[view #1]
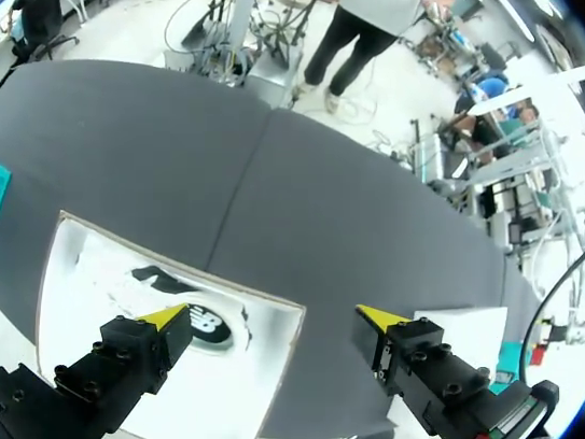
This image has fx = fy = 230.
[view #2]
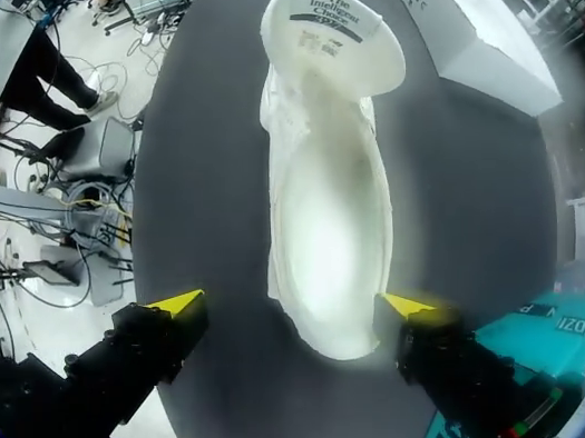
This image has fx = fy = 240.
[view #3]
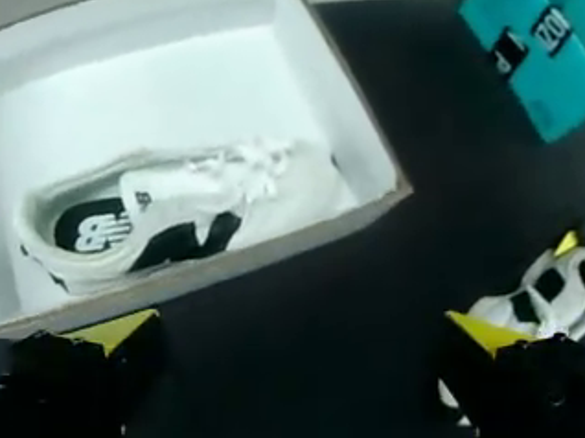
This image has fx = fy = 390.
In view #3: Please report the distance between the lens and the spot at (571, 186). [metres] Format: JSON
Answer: {"answer_m": 0.509}
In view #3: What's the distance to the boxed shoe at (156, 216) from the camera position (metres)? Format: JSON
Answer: {"answer_m": 0.273}
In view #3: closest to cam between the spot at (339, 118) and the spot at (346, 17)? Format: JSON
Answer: {"answer": "spot at (339, 118)"}
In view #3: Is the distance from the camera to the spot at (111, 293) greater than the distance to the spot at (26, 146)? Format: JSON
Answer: {"answer": false}
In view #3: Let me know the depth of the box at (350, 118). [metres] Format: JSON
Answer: {"answer_m": 0.363}
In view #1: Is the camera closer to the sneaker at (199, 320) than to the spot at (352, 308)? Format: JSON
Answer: {"answer": true}
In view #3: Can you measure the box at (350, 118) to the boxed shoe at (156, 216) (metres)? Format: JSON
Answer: {"answer_m": 0.203}
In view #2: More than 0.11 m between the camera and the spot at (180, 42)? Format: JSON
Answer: {"answer": true}
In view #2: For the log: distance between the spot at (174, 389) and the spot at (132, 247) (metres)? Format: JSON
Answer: {"answer_m": 0.184}
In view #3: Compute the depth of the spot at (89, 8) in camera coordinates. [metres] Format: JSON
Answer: {"answer_m": 0.315}
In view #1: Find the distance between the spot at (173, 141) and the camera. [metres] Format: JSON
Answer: {"answer_m": 0.368}
